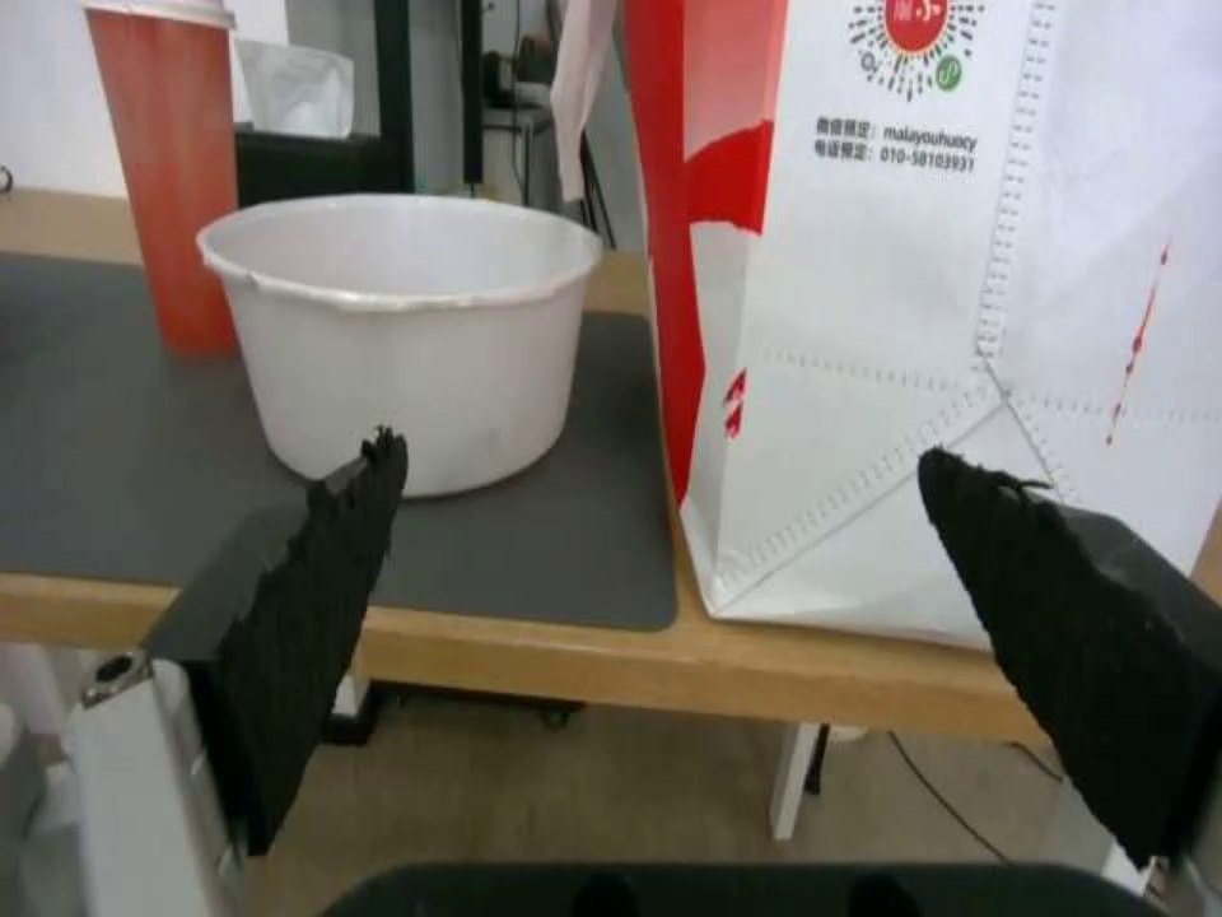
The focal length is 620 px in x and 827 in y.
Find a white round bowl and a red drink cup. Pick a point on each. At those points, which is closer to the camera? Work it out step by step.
White round bowl: at (406, 333), depth ≈ 29.1 cm
Red drink cup: at (167, 177), depth ≈ 42.0 cm
Depths: 29.1 < 42.0
Closer to the camera: white round bowl
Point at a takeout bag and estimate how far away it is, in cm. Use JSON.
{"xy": [917, 305], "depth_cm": 24.0}
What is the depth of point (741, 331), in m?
0.257
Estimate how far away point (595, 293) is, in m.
0.681
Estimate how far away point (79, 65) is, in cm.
82.2
